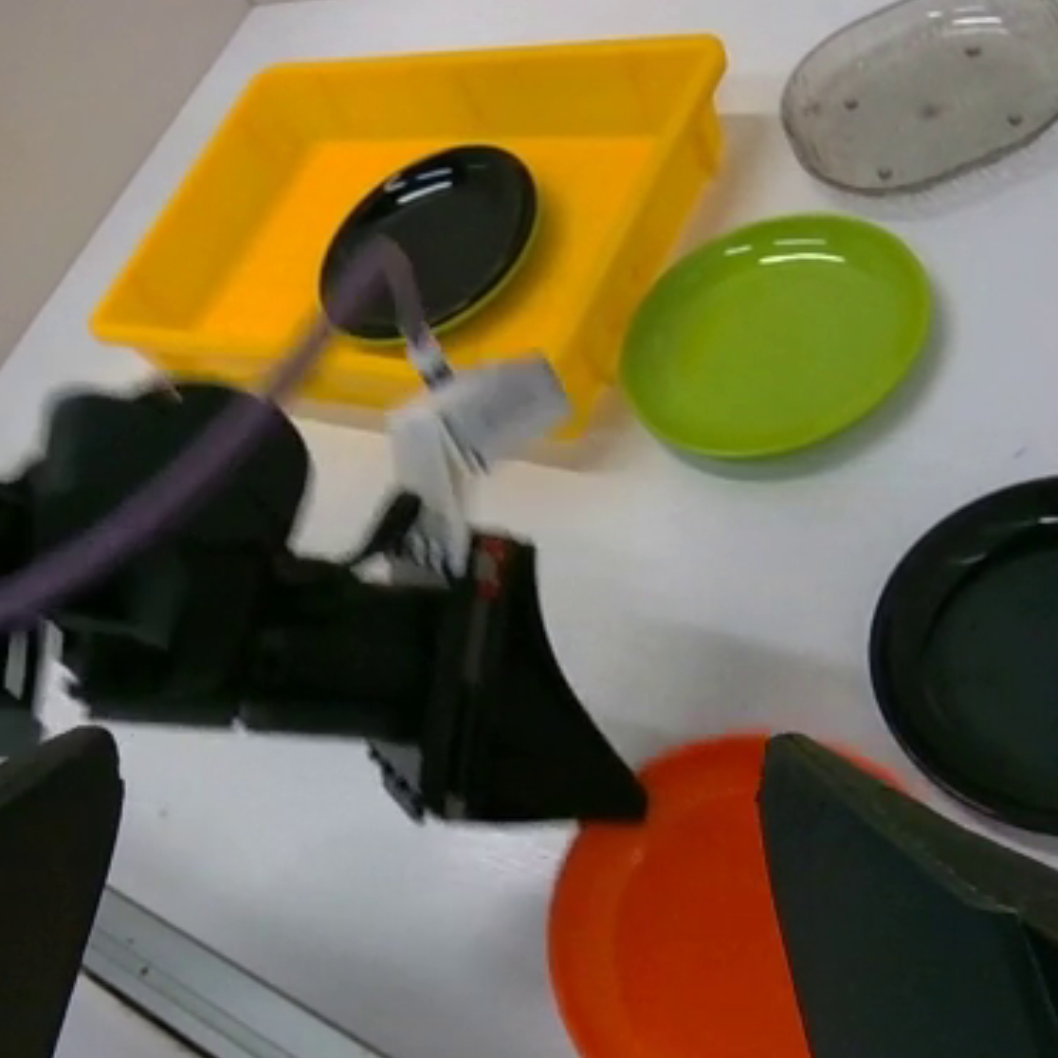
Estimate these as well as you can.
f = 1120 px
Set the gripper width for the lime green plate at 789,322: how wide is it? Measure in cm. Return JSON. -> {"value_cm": 15.0}
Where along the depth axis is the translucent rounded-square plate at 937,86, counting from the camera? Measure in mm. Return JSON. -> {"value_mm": 592}
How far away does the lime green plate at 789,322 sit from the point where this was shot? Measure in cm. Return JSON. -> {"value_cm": 55.7}
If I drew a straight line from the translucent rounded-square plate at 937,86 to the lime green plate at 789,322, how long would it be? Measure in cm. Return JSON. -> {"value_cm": 16.7}
